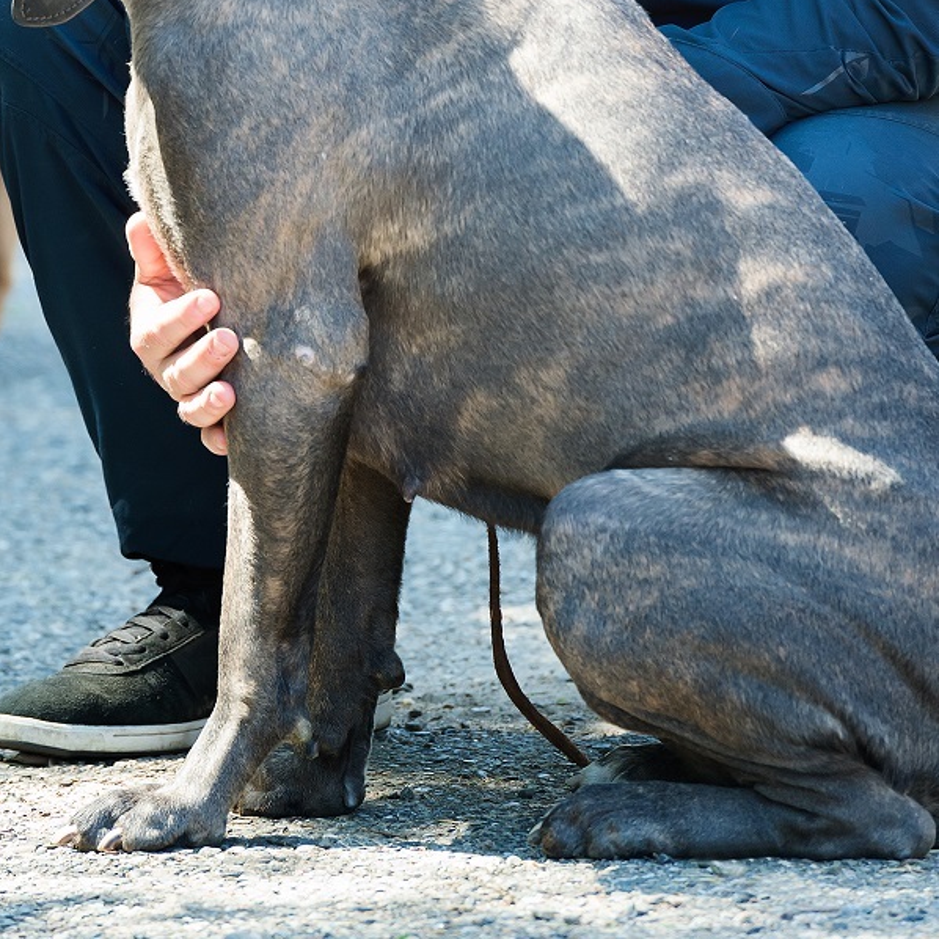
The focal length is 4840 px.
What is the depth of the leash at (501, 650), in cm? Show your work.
Edges: (486, 524), (585, 767)
Physical span: about 34.8 cm
Apparent span = sqrt((585 - 486)^2 + (767 - 524)^2) = 262 px
Distance from the camera = focal length * physical span / apparent span = 4840 * 34.8 / 262 = 642.9 cm
